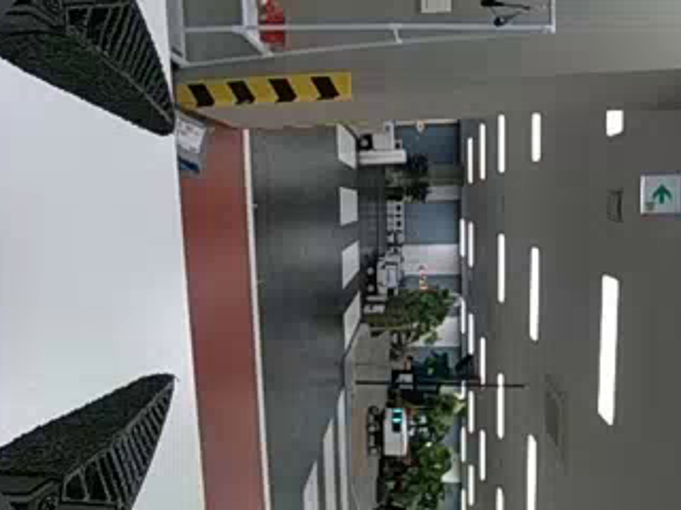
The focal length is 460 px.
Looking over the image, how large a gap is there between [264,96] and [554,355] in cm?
473.7

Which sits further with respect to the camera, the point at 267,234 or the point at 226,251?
the point at 267,234

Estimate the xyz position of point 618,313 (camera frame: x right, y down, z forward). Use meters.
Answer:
(2.249, 0.474, 3.617)

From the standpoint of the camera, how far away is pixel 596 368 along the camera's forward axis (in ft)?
13.430

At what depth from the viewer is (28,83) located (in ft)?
1.023

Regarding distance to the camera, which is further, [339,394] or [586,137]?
[339,394]

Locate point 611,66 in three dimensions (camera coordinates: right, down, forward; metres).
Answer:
(1.078, -0.749, 1.767)

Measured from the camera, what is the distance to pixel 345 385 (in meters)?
6.575

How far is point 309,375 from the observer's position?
15.572 ft

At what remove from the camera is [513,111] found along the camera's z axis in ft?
8.120

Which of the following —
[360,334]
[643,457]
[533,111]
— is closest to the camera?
[533,111]

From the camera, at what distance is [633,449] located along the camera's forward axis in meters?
3.378

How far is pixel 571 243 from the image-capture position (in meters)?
4.732

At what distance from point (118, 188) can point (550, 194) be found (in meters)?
5.761

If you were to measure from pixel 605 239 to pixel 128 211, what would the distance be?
166.44 inches

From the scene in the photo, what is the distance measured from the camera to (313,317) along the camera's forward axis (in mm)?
4953

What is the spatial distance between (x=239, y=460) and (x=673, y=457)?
2.800 meters

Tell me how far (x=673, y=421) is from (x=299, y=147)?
3.683 meters

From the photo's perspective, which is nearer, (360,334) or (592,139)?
(592,139)

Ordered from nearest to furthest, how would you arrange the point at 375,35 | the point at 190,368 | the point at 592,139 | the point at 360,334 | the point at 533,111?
the point at 190,368 → the point at 375,35 → the point at 533,111 → the point at 592,139 → the point at 360,334

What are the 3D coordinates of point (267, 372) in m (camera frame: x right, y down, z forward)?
(-0.547, 0.888, 3.495)

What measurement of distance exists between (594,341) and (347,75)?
3.524 m

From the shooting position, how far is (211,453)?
267.6cm
